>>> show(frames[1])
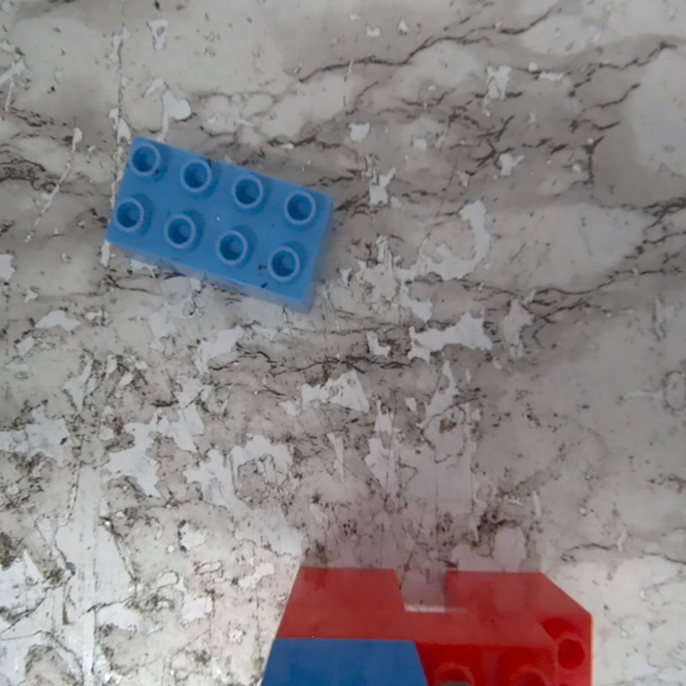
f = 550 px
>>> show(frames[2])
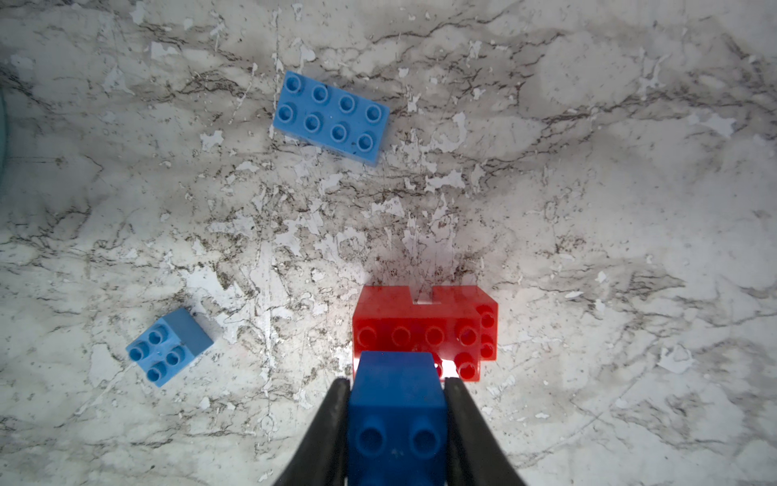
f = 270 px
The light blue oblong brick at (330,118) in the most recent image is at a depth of 16.1 centimetres.
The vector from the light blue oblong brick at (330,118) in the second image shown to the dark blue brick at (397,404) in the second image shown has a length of 14.4 centimetres.
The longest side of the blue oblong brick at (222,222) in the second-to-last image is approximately 6.4 centimetres.
